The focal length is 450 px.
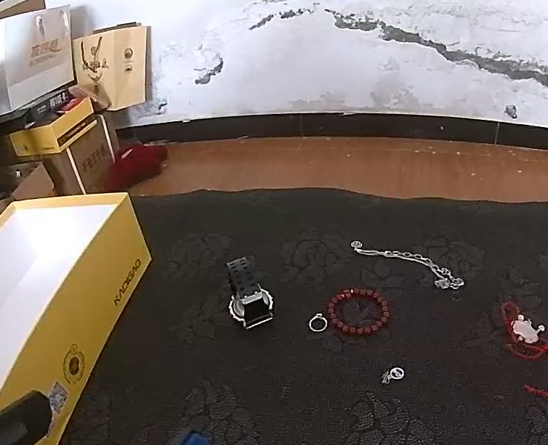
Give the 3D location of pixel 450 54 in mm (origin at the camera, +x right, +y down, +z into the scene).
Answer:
(611, -659, 1505)

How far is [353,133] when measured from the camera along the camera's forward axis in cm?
177.8

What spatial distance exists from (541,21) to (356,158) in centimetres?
88.6

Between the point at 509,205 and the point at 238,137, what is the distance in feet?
4.762

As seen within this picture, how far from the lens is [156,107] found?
75.62 inches

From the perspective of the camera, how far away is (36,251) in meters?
0.651

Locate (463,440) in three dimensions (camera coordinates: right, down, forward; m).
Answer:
(0.158, 0.187, 0.325)

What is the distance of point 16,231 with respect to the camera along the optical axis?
0.609 m

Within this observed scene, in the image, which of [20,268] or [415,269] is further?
[20,268]

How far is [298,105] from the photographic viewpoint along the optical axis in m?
1.779

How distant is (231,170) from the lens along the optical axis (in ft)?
5.595

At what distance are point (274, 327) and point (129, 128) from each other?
1772 mm

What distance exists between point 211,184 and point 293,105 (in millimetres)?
462

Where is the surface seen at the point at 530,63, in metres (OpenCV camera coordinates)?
(0.914, -0.655, 1.424)

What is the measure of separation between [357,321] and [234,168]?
131.8cm

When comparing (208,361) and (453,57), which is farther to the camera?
(453,57)

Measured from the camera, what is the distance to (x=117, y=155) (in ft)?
5.927

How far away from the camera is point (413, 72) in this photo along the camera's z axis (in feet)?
5.200

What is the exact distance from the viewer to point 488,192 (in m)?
1.388

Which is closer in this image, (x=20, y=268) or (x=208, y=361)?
(x=208, y=361)

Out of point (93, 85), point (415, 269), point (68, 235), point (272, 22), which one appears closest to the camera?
point (415, 269)

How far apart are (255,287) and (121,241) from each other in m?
0.191

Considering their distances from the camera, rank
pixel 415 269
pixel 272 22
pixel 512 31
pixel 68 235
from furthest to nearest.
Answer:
pixel 272 22
pixel 512 31
pixel 68 235
pixel 415 269
